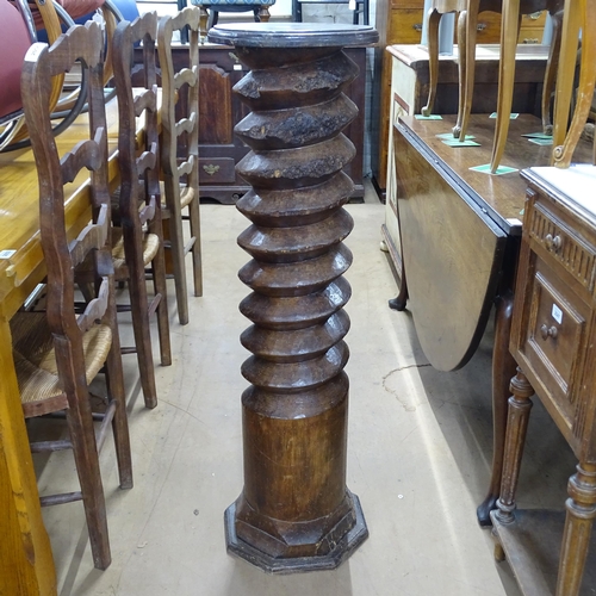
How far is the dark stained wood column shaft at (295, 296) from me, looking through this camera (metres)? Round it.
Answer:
2.06 m
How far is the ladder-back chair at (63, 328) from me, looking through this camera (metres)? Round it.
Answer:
2.00 m
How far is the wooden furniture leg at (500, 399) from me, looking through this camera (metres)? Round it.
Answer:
2.26 m
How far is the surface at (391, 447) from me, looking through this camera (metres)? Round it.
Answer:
2.66 m
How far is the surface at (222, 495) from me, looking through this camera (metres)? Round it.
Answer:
2.48 m
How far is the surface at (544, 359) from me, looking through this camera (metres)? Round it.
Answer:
1.97 m
